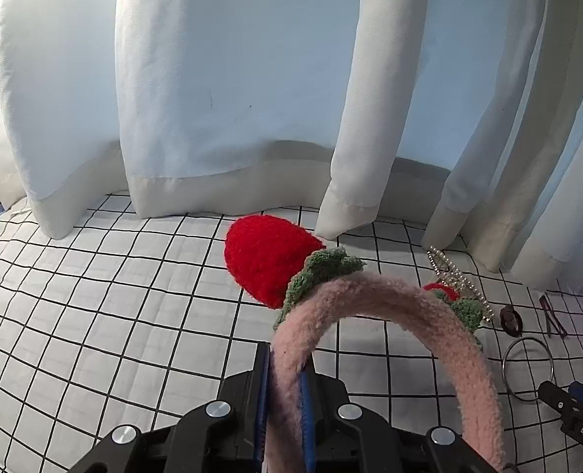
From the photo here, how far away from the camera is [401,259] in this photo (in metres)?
0.34

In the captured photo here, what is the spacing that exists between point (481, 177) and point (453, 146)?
63 millimetres

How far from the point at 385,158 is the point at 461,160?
3.70 inches

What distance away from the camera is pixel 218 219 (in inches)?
14.23

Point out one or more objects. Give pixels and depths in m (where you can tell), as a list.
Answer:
- red knitted strawberry (267,259)
- fuzzy pink headband (472,365): 0.128 m

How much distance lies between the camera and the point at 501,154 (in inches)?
10.20

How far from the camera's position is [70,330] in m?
0.23

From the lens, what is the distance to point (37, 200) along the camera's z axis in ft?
0.89

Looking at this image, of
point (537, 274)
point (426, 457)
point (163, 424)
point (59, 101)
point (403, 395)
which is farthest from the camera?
point (537, 274)

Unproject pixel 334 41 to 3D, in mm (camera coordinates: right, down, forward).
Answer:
(43, -196, 255)

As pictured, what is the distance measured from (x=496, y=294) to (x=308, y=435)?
1.162 feet

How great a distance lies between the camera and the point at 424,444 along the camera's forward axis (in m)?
0.06

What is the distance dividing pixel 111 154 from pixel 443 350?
430 millimetres

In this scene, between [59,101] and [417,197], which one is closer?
[59,101]

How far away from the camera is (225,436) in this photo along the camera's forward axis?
0.06m

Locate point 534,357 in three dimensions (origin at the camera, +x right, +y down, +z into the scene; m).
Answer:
(0.287, 0.129, 0.249)

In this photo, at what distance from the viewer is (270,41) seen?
24.3cm

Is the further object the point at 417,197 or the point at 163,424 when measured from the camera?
the point at 417,197
